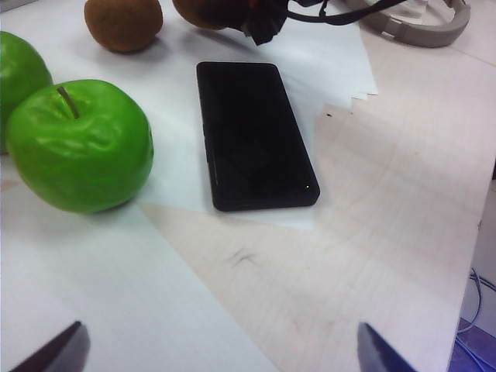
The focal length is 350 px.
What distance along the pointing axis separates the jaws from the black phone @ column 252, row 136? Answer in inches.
8.1 inches.
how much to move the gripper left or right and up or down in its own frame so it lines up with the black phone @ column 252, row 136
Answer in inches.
Right 0.2 inches, down 0.9 inches.
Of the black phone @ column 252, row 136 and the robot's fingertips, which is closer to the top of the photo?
The black phone @ column 252, row 136.
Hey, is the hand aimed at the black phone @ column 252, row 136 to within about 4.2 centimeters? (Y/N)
Y.
